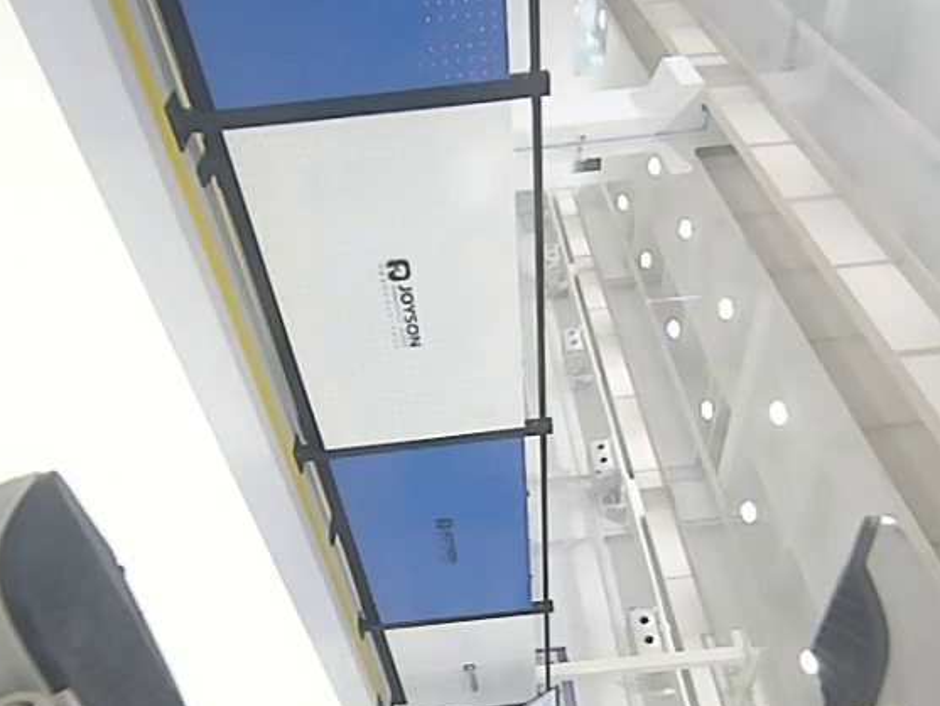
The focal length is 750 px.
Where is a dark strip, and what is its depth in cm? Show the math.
Position in the image: (534, 80)
Endpoints: (189, 124), (550, 82)
Span in pixels = √((550 - 189)² + (124 - 82)²) = 363 px
True span ≈ 82.7 cm
Distance from the camera = focal length × true span / span in pixels = 750 × 82.7 / 363 = 170.9 cm
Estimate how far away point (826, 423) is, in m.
4.538
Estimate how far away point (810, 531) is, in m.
4.708
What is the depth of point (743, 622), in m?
4.964
